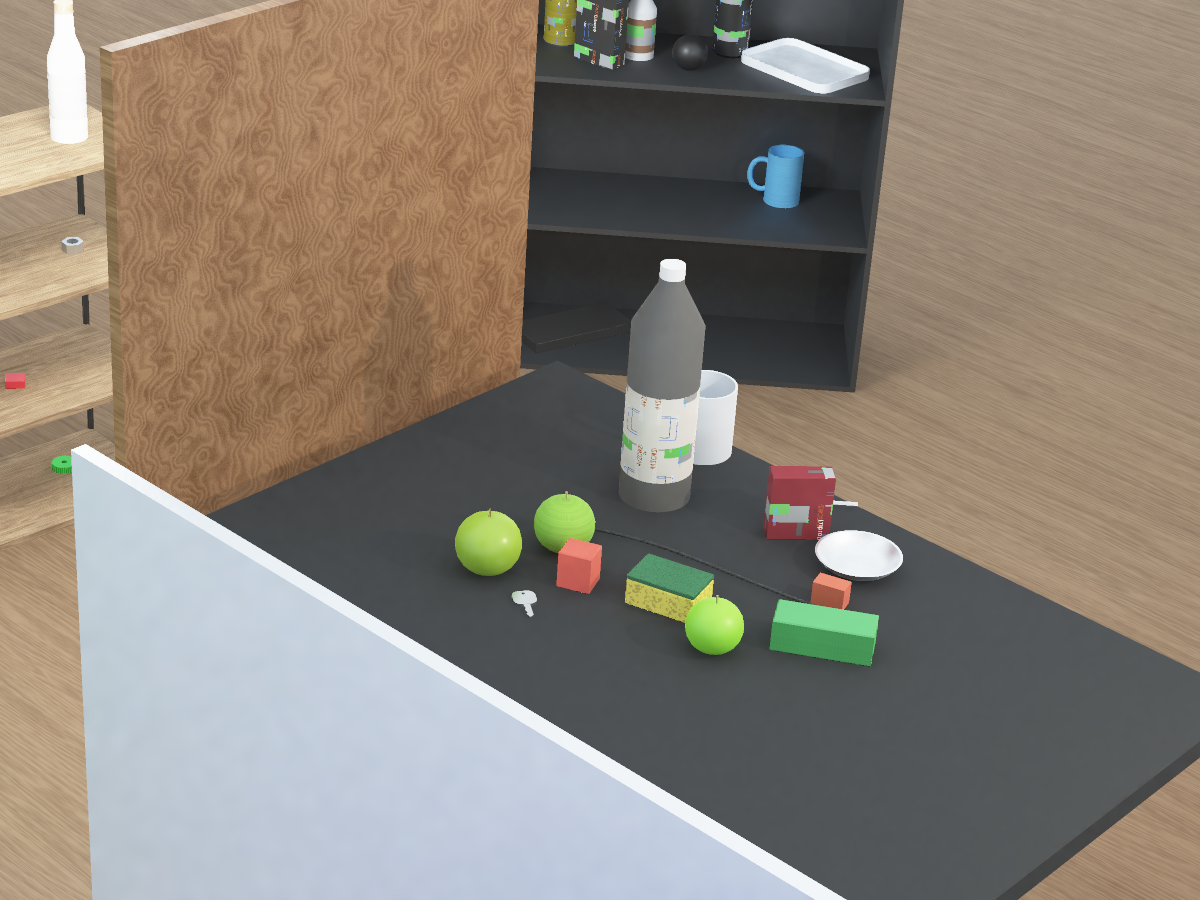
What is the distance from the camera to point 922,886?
8.137 feet

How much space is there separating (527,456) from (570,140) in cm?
193.5

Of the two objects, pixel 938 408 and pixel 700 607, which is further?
pixel 938 408

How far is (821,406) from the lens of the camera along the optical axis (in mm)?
4887

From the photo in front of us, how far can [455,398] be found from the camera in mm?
3398

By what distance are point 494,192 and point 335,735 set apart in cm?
91.9

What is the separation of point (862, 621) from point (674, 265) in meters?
0.475

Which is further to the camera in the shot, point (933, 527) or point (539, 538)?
point (933, 527)

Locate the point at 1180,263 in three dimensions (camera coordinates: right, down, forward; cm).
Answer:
(127.5, -40.9, 556.9)

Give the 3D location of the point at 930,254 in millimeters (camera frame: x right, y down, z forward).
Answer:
(721, -426, 5530)

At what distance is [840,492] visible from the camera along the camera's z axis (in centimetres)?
460.3

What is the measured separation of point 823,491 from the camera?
300.4 centimetres

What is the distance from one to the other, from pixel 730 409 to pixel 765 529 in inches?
7.53

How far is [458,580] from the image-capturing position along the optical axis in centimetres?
291.2

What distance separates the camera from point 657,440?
9.918 feet

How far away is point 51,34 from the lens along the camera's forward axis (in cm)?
636.0

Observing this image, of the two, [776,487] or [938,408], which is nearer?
[776,487]

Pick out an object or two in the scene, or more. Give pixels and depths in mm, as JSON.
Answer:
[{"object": "box", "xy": [799, 502], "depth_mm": 3009}, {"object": "sponge", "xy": [667, 587], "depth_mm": 2852}]
